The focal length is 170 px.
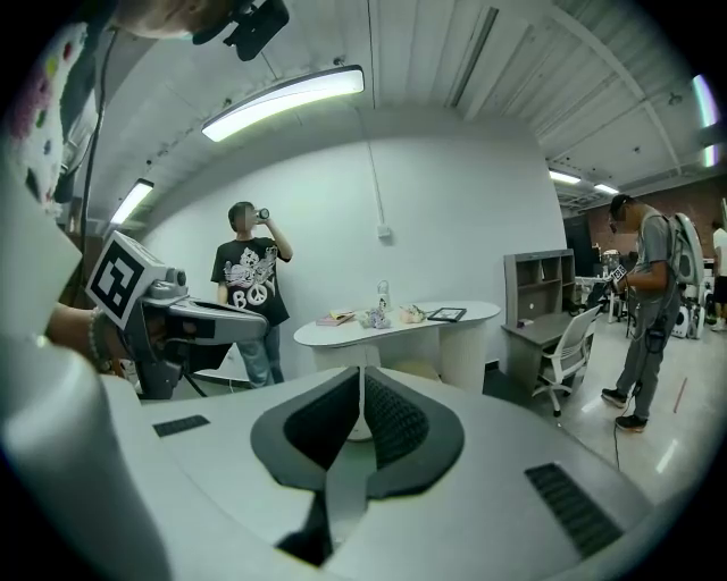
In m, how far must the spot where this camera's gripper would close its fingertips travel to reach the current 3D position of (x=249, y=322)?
0.12

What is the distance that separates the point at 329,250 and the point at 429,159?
3.643 feet

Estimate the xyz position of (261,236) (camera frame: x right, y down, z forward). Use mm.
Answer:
(-902, -431, 1312)

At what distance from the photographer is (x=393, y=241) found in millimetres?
1245

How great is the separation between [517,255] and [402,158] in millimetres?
1194

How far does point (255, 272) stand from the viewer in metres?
1.03

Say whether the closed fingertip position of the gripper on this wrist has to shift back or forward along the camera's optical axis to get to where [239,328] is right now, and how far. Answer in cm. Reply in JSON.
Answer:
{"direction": "forward", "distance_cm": 3.9}

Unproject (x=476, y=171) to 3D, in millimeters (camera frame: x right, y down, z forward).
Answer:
(928, -969, 1138)

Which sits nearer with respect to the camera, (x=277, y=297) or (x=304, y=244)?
(x=277, y=297)

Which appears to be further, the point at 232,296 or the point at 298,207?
the point at 298,207

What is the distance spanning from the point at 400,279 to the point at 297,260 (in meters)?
0.83

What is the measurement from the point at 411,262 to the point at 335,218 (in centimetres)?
67.5

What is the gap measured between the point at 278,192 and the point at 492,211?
1.81 meters

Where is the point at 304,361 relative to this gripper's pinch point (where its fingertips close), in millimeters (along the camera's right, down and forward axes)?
(-532, 606, 1276)

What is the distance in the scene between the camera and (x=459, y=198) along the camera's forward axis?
1.17 meters

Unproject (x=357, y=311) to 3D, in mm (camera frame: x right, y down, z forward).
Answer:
(-69, 187, 1264)

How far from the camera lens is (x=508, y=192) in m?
1.13

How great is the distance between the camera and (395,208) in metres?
1.22

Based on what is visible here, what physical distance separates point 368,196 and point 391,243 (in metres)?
0.41

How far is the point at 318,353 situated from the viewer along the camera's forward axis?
2.693 feet

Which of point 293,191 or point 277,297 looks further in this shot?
point 293,191

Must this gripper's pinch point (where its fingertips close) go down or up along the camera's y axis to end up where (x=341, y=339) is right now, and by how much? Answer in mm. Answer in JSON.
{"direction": "down", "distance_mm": 190}

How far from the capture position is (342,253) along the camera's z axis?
1282 mm

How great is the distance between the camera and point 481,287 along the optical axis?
1.22 meters

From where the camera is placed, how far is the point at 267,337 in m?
1.10
